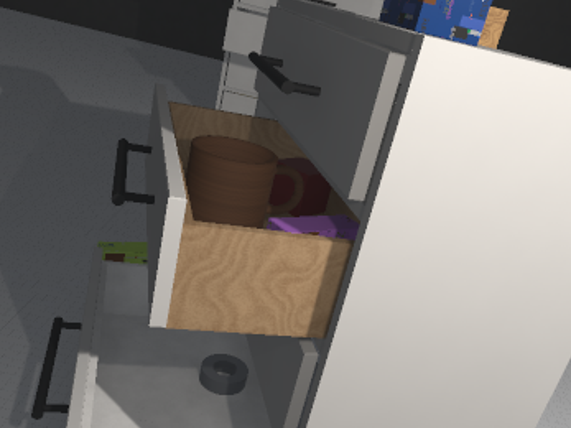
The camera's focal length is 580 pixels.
- Which has the larger distance to the camera, the mug at <236, 181> or point <446, 81>? Reply in plain English.
- I'd go with the mug at <236, 181>.
- Is point <183, 251> nearer to the point the photo was taken from than point <56, 423>? (Y/N)
- Y
- I'd like the distance from the camera to point <160, 283>. A rough figure will do. Reply in plain English.
- Close to 402mm.
- Which has the larger depth value, point <53, 137> or point <186, 366>? Reply in plain English.
- Point <53, 137> is further away.
- How far from the camera would you say point <213, 382> is? A rough figure will do. Reply in plain English.
- 709mm or so.
- Say how far the mug at <236, 181> is from point <186, 366>. A rough figure will do. Reply in plain English.
- Roughly 306mm.
- Distance between point <56, 423> and point <446, 81> please
A rough figure will do. Reply in plain English.
- That's roughly 540mm.
